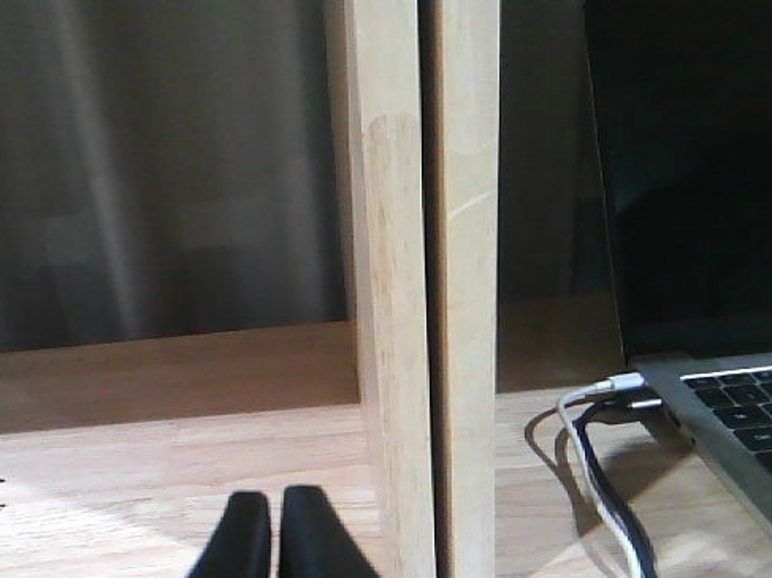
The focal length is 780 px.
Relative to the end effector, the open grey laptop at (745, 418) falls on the right.
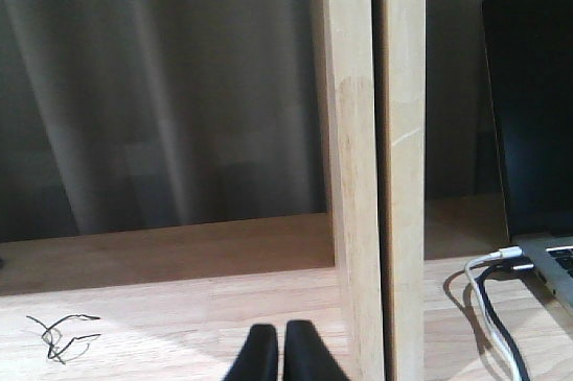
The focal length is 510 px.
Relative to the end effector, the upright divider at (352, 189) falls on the right.
